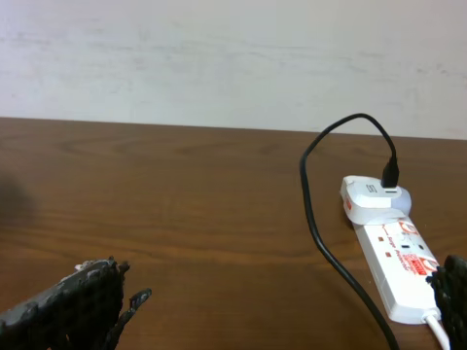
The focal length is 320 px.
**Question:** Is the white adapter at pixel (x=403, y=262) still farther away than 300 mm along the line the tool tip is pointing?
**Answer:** No

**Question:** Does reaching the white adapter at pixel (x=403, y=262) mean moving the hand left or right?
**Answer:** From what I can see, right.

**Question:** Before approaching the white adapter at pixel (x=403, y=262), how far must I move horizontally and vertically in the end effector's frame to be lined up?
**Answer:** Move the gripper 126 mm to the right and 135 mm down.

